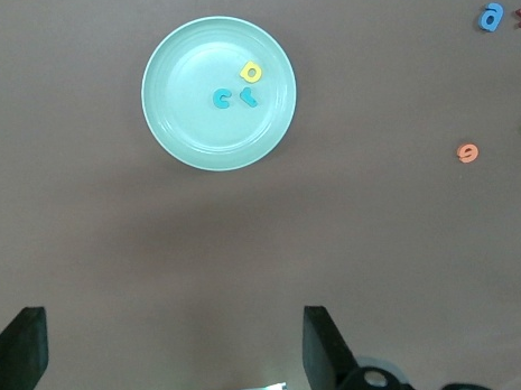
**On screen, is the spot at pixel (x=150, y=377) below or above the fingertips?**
below

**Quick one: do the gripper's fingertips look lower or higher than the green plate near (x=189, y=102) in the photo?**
lower

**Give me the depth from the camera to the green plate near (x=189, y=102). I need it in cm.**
57.5 centimetres

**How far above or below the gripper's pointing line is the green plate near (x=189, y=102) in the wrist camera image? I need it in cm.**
9.1 centimetres up

